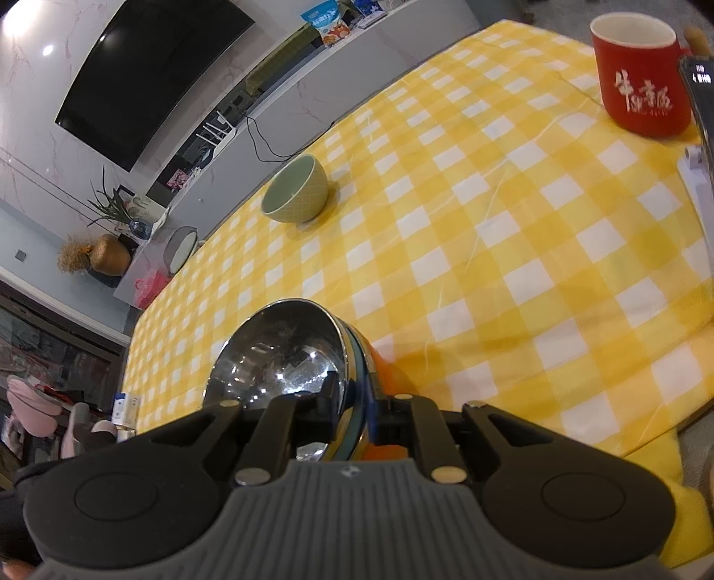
From where the camera is, is the surface at [462, 247] the more distant one compared to the surface at [595, 427]? Return JSON. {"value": true}
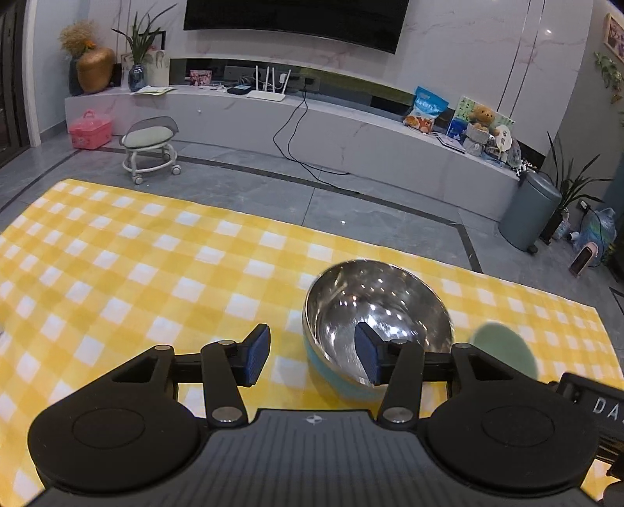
From where the camera is, is the surface at [293, 87] the more distant one compared to the surface at [436, 398]? Return JSON. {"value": true}
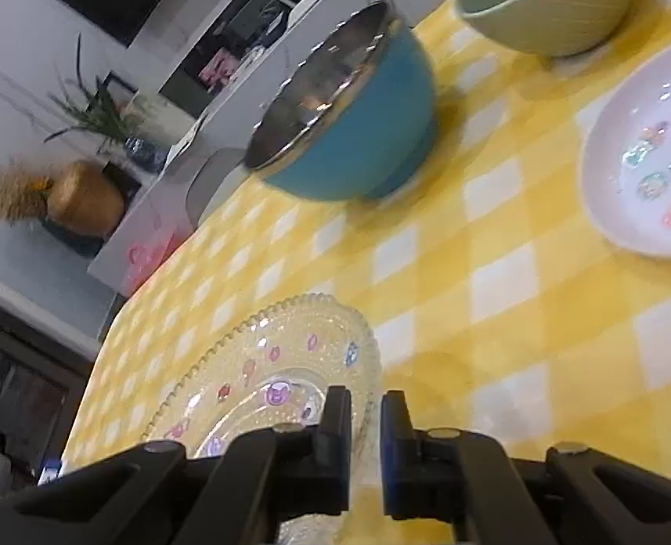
From where the camera is, is the surface at [42, 311] the more distant one compared to the surface at [612, 405]? Return JSON. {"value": true}
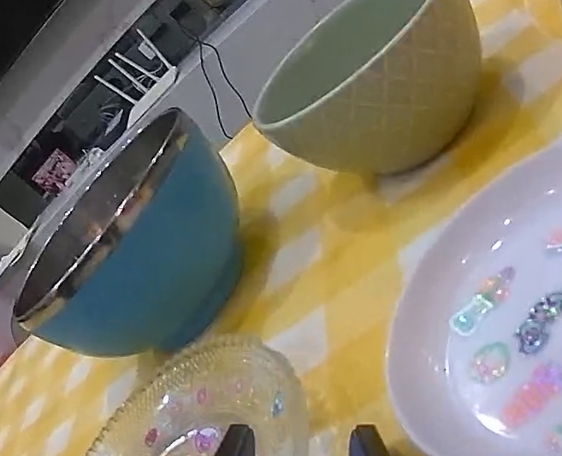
From where the camera is, is the surface at [329, 370] the more distant one compared to the surface at [56, 252]? Return JSON. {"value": false}
